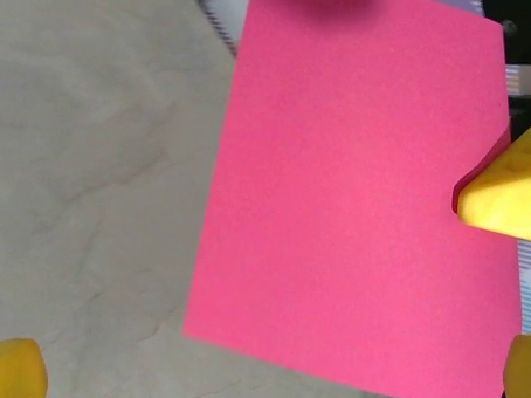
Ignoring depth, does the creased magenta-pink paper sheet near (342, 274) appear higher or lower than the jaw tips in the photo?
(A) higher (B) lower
A
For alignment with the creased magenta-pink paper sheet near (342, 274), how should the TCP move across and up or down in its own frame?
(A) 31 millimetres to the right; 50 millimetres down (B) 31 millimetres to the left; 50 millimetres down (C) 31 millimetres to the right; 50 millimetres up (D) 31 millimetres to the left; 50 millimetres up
A
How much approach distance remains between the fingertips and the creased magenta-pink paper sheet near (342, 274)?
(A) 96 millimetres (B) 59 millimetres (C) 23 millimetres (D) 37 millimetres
A
